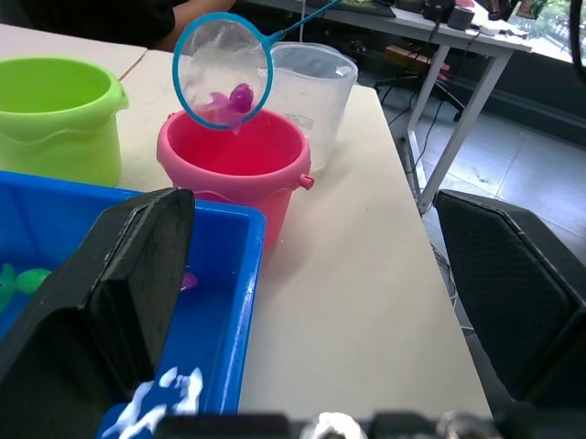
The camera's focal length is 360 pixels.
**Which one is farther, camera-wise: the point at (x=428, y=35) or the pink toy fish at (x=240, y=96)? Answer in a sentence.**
Of the pair the point at (x=428, y=35) and the pink toy fish at (x=240, y=96), the one farther out is the point at (x=428, y=35).

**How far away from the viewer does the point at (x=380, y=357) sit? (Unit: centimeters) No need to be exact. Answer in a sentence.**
The distance from the camera to the point at (x=380, y=357) is 25 cm.

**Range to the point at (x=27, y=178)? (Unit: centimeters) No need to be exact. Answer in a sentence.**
Looking through the camera, the point at (x=27, y=178) is about 20 cm away.

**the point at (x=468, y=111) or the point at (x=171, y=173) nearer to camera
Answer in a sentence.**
Between the point at (x=468, y=111) and the point at (x=171, y=173), the one closer to the camera is the point at (x=171, y=173).

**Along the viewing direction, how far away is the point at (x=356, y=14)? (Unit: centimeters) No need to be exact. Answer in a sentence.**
The point at (x=356, y=14) has a depth from the camera of 97 cm.

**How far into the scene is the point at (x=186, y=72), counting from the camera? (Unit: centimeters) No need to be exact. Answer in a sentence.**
The distance from the camera to the point at (x=186, y=72) is 23 cm.

